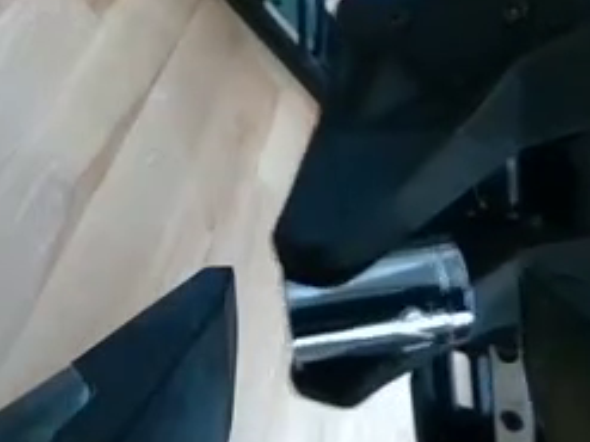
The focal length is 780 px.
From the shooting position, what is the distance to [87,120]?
400mm

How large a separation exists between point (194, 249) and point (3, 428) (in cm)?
36.7

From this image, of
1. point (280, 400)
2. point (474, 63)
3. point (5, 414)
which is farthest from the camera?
point (280, 400)

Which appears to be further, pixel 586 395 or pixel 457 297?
pixel 457 297

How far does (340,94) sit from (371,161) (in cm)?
2.6

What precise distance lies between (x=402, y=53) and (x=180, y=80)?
0.330 meters

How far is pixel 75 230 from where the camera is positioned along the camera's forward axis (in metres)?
0.371

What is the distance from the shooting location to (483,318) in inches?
5.83

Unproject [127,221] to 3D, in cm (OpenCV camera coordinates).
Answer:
(-8.5, -0.1, 39.9)

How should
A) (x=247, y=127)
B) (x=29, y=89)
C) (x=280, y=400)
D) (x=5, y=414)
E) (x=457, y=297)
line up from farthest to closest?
(x=247, y=127) > (x=280, y=400) > (x=29, y=89) > (x=457, y=297) > (x=5, y=414)

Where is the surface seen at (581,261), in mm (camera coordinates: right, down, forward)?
(59, 8, 159)

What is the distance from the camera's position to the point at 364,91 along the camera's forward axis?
15.0cm

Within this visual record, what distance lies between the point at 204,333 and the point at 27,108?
31.8 centimetres

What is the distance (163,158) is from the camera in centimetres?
43.5

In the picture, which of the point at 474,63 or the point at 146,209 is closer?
the point at 474,63

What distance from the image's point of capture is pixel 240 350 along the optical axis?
43.2 centimetres

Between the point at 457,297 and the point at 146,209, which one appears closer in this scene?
the point at 457,297

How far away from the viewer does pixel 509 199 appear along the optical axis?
0.175 meters

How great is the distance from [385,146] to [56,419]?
8.0 centimetres

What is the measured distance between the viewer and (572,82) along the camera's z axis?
0.143 m

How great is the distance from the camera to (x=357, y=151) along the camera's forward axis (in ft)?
0.435

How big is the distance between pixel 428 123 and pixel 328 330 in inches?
1.56

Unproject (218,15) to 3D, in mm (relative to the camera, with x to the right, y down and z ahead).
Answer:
(-52, -142, 525)
